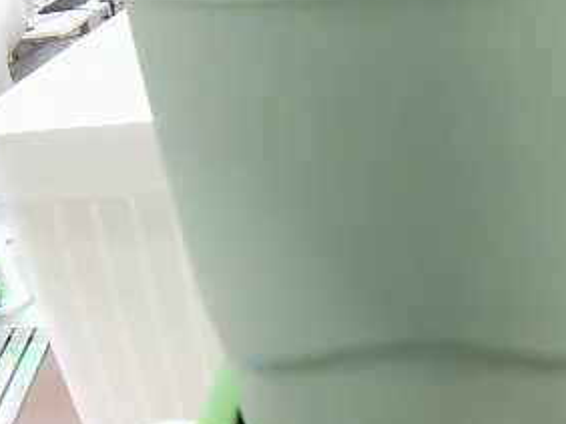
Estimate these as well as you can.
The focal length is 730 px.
Input: Depth order question: does the surface at (1, 380) come after the surface at (470, 380) going away from the camera?
A: Yes
B: No
Output: A
Input: Depth order question: does the surface at (1, 320) come after the surface at (560, 380) going away from the camera?
A: No
B: Yes
Output: B
Input: I'd like to know the distance between the surface at (330, 193) and the surface at (412, 364).
A: 4.5 cm
B: 2.4 cm
C: 8.2 cm
D: 1.3 cm
Output: B
Input: The surface at (416, 394) — depth?
A: 8.4 cm
B: 16.1 cm
C: 4.4 cm
Output: A
